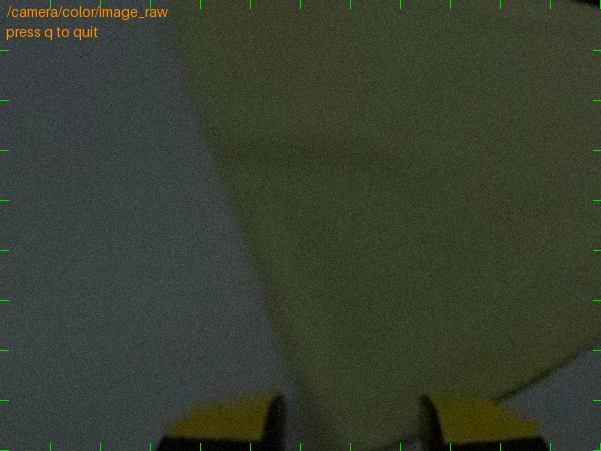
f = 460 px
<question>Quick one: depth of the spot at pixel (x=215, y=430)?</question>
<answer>92 mm.</answer>
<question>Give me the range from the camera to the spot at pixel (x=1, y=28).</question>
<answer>205 mm.</answer>
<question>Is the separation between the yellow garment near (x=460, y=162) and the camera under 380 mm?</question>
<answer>Yep.</answer>
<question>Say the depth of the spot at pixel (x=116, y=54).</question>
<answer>196 mm.</answer>
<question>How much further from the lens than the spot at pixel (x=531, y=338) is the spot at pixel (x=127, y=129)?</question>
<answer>31 mm.</answer>
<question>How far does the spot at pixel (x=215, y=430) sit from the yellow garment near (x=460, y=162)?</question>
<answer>141 mm.</answer>
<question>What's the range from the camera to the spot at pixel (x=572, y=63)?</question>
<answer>222 mm.</answer>
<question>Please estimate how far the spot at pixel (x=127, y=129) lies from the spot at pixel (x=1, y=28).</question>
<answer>132 mm.</answer>
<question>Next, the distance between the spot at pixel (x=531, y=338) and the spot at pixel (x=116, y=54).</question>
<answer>216 mm.</answer>
